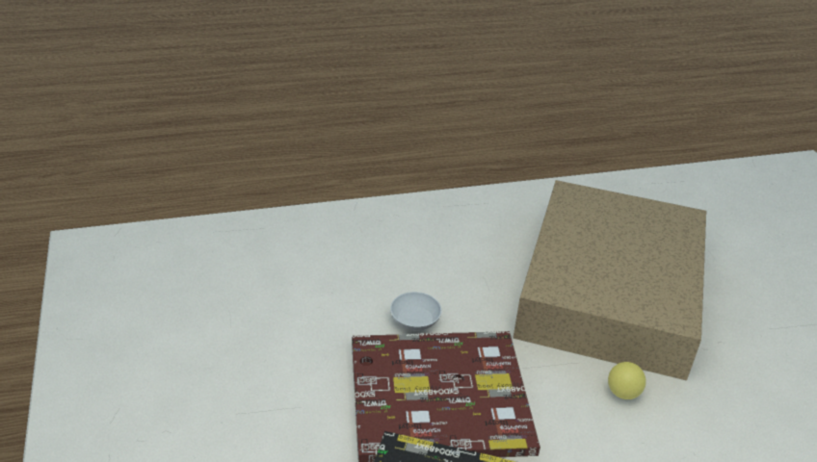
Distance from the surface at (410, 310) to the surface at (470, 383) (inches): 5 inches
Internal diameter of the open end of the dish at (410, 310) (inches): 2 inches
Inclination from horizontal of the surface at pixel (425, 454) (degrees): 0°
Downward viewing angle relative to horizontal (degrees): 37°
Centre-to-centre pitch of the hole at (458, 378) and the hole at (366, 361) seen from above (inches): 4 inches
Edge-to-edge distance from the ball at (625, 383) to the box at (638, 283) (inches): 1 inch
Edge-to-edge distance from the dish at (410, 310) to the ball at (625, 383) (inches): 8 inches
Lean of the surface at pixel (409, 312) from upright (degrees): 89°
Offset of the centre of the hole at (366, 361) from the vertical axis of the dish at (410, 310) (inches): 4 inches
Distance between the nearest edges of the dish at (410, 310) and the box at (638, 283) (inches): 3 inches
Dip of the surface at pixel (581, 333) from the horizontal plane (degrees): 90°
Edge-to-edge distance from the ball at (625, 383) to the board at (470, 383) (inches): 4 inches
